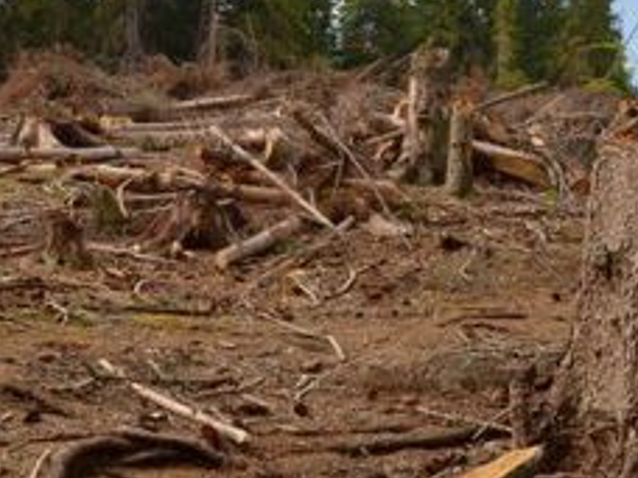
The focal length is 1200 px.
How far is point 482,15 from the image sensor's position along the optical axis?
66430mm

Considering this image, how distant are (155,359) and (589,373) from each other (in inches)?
175

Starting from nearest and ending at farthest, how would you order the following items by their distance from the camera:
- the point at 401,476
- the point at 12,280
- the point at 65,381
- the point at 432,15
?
the point at 401,476, the point at 65,381, the point at 12,280, the point at 432,15

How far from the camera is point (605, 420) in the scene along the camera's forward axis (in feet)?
7.59

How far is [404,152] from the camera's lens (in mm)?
13713

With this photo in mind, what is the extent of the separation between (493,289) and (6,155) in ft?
24.7

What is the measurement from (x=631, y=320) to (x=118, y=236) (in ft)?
30.1

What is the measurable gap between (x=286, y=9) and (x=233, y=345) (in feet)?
158

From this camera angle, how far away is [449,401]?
19.9 ft

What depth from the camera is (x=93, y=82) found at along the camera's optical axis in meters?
20.7

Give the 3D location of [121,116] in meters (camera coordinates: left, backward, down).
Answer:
(3.17, -19.03, -1.98)

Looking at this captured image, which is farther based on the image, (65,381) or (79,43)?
(79,43)

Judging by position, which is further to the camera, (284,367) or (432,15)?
(432,15)

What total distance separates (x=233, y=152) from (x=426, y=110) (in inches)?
102

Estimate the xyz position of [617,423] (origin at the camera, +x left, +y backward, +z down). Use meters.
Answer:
(-0.55, -2.27, 0.34)

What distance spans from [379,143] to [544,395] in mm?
11917

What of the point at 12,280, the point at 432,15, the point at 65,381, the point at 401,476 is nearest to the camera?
the point at 401,476

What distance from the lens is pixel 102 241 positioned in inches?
424

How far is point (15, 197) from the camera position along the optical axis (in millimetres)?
12770

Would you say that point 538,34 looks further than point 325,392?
Yes

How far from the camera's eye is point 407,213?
37.5 feet

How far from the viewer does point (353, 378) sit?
254 inches

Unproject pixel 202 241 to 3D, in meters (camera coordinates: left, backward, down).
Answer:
(1.04, -10.67, 0.02)
